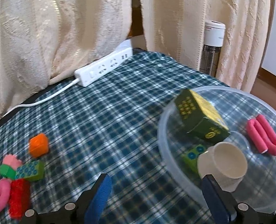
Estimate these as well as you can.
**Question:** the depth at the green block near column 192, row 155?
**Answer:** Around 17.2 centimeters.

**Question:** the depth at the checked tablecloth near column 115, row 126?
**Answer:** Around 24.8 centimeters.

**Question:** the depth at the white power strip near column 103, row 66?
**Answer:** Around 38.9 centimeters.

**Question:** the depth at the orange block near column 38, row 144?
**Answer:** Around 21.3 centimeters.

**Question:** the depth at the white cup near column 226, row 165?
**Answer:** Around 13.7 centimeters.

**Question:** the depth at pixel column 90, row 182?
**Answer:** Around 17.7 centimeters.

